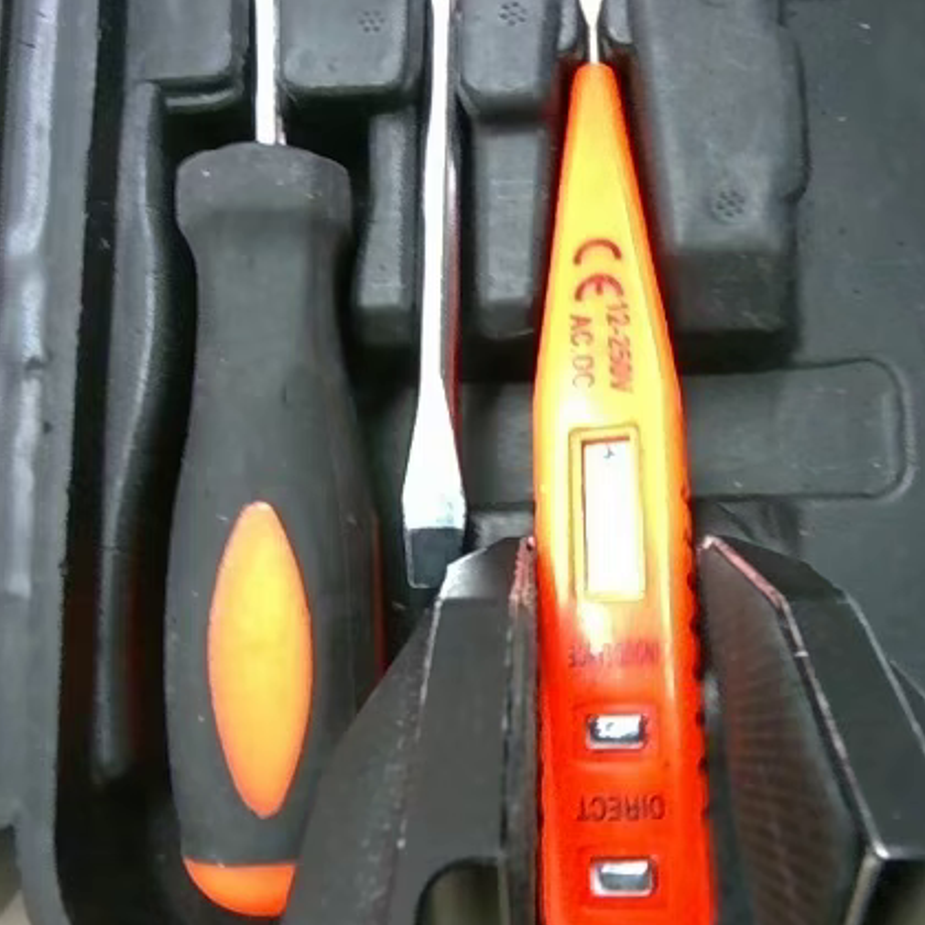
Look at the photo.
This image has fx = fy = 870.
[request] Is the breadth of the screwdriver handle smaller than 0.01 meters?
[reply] no
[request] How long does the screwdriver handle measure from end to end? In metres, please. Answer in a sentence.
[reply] I'd guess 0.085 meters.
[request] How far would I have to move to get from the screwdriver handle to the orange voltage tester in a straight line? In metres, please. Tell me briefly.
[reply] About 0.039 meters apart.
